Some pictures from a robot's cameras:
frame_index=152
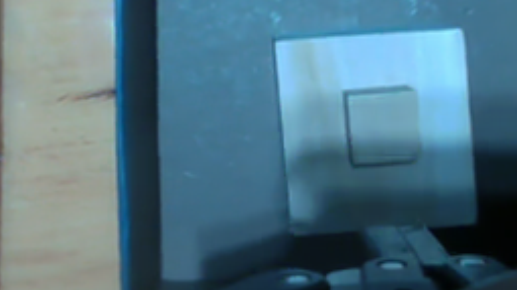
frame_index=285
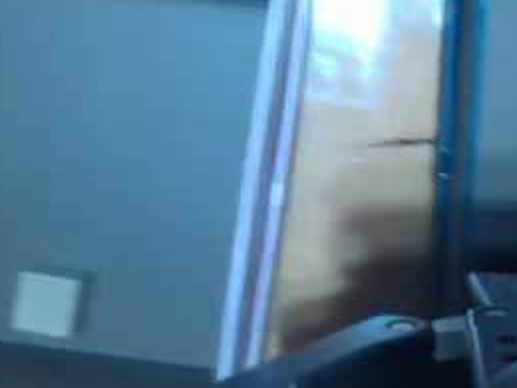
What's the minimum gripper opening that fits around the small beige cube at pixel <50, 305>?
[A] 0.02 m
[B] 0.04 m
A
